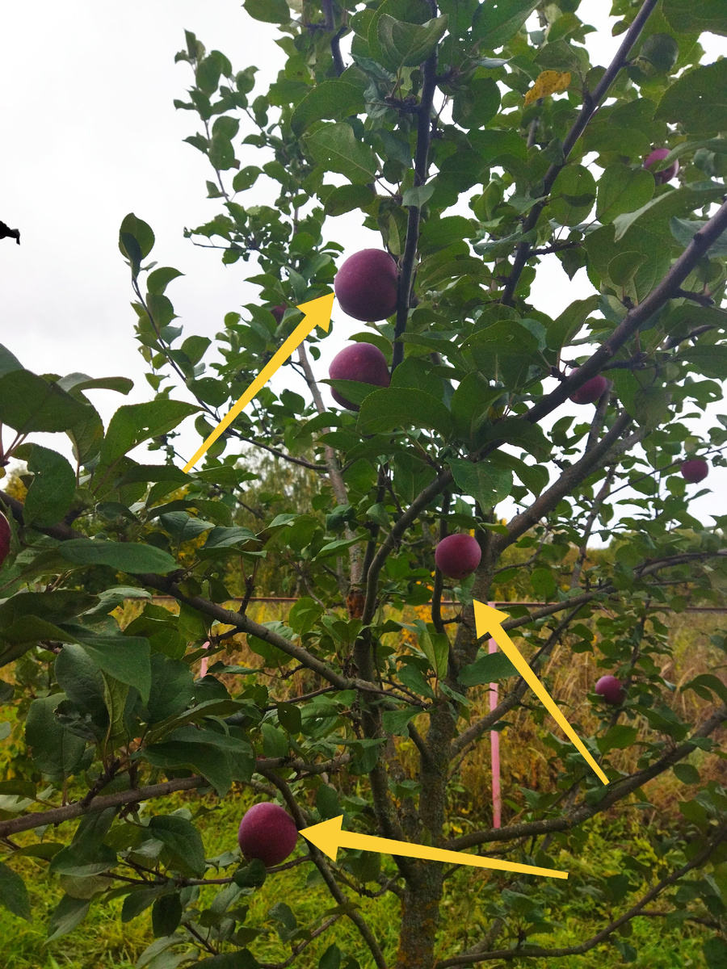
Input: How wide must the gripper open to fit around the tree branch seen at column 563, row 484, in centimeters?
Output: 2.4
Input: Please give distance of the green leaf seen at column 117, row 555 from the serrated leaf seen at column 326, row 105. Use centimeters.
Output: 45.0
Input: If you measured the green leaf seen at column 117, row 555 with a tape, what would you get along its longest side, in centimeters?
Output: 7.4
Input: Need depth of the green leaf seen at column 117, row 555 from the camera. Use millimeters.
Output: 520
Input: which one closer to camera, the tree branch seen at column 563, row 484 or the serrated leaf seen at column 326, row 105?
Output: serrated leaf
